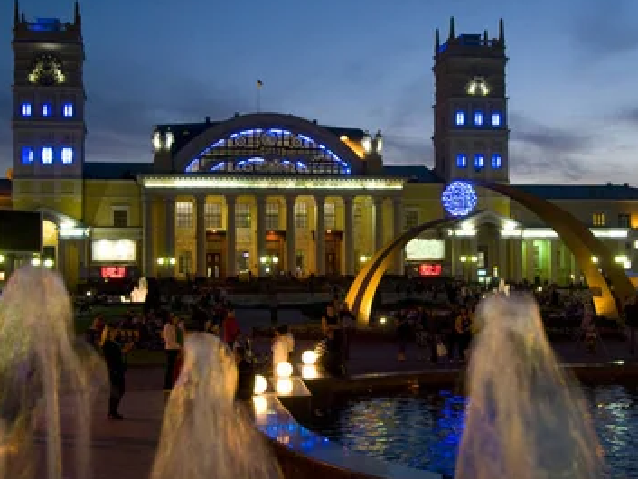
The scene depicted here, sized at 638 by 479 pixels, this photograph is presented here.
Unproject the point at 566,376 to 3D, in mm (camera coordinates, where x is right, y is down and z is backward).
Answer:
(4670, 2591, -18644)

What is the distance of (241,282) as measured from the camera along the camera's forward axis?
64.9 meters

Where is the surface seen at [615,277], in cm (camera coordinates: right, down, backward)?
(869, 111, -2896)

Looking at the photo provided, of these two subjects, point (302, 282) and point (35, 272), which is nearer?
point (35, 272)

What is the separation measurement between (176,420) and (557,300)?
3689cm

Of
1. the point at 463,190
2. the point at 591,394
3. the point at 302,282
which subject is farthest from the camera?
the point at 302,282

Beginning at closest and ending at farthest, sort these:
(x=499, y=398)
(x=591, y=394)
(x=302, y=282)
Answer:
(x=499, y=398) → (x=591, y=394) → (x=302, y=282)

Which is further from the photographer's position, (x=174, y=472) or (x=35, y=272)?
(x=35, y=272)

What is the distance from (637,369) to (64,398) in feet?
35.3

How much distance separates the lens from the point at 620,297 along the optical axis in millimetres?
28945

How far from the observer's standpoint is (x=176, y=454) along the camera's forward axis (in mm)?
7290

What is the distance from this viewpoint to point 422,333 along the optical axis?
87.8 feet

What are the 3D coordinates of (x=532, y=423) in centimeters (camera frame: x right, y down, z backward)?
(277, 240, -1287)

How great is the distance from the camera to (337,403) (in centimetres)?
1677

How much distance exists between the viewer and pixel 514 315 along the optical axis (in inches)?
409

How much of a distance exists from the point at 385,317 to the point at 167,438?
97.1ft

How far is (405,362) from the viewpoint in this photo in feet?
75.6

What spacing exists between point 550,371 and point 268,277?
52298mm

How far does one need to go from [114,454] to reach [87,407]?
3.98 m

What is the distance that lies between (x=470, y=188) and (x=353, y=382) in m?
26.1

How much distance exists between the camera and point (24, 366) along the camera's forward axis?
1718 cm

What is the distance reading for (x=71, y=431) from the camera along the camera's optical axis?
13.3 meters

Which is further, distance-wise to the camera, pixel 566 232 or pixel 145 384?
pixel 566 232
